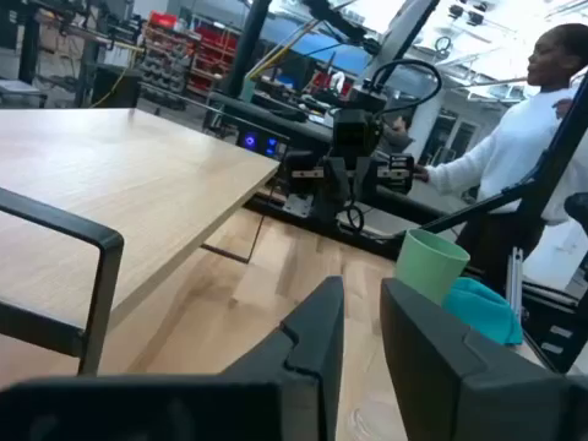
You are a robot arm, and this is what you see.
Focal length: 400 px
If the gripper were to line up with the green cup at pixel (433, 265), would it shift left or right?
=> Right.
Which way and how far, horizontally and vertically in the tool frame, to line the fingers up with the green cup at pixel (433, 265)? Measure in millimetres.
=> 125 millimetres to the right, then 168 millimetres down.
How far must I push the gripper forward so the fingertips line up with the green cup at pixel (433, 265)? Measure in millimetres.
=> Roughly 367 millimetres.
